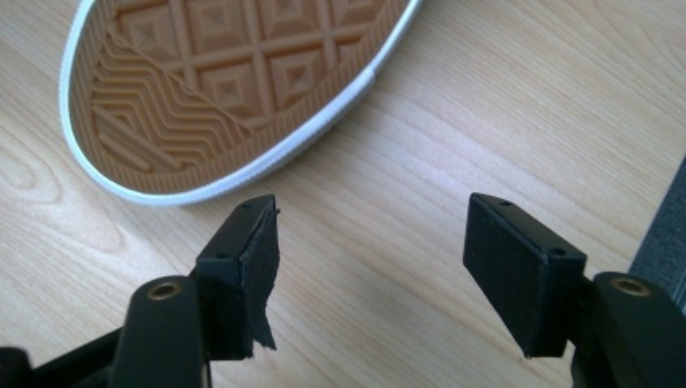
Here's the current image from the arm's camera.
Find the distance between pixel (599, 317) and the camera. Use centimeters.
Pixel (599, 317) sits about 6.2 centimeters away.
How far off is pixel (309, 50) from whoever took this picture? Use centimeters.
I'd say 11.9 centimeters.
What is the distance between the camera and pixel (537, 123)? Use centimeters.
I'd say 16.8 centimeters.
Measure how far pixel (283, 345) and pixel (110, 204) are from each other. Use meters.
Estimated: 0.096 meters.
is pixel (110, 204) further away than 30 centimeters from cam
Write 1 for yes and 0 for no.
0
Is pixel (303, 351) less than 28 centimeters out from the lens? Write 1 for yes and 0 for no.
1
